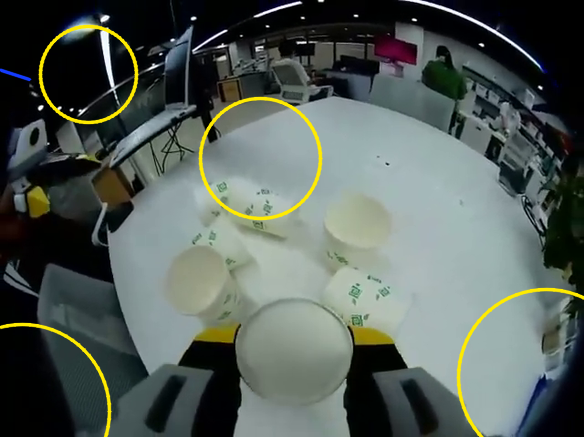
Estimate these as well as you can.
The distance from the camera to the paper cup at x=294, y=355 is 7.2 centimetres.
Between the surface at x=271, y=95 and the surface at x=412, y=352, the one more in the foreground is the surface at x=412, y=352.
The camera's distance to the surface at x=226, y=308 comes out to 17.3 centimetres.
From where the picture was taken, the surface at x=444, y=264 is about 22.8 centimetres away.
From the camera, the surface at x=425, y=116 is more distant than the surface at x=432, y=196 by 30.8 centimetres.
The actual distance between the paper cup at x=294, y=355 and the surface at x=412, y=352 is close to 19.1 centimetres.
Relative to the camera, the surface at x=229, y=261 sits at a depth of 21.5 centimetres.
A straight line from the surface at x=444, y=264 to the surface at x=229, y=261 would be 31.3 centimetres long.
